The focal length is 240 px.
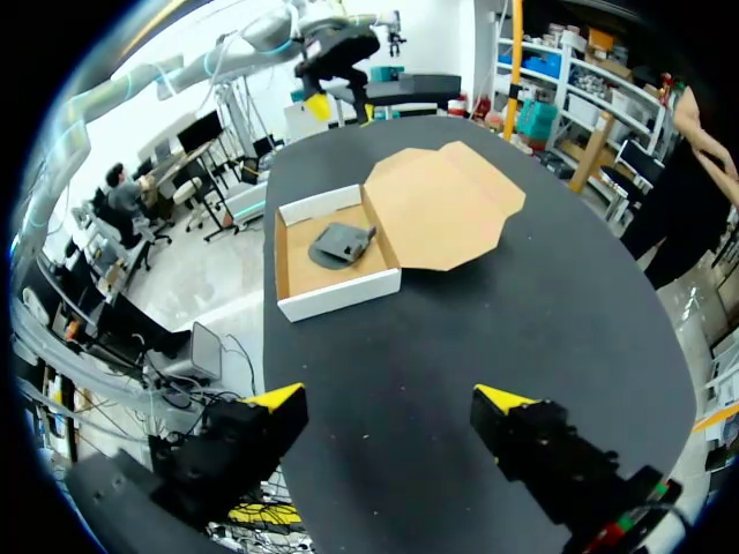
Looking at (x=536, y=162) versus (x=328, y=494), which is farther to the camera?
(x=536, y=162)

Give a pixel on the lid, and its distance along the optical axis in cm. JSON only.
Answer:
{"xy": [445, 207], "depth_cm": 28.9}

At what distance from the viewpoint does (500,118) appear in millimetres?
2321

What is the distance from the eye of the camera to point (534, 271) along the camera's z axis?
30.5 centimetres

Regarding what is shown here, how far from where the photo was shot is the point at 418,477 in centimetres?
18.5

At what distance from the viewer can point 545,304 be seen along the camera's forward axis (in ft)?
0.906

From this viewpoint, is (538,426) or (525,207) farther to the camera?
(525,207)

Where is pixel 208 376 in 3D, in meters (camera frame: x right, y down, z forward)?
(-0.803, 0.367, 0.834)

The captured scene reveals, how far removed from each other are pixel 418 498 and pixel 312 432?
0.423ft

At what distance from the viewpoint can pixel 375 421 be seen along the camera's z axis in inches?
8.68

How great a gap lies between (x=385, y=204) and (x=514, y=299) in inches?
8.66

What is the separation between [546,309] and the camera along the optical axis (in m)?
0.271

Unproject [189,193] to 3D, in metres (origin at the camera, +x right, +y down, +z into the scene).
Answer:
(-1.793, -0.938, 1.518)

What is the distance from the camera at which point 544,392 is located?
216mm

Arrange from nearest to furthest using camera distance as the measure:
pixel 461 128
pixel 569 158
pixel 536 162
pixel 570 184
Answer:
pixel 536 162, pixel 461 128, pixel 570 184, pixel 569 158

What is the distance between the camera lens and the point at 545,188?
0.428 metres

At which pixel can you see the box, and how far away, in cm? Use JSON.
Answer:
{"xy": [335, 286], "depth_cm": 26.1}

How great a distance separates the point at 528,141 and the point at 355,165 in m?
2.567

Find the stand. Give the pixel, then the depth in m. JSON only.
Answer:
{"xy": [340, 242], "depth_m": 0.328}

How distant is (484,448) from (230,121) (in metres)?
2.206
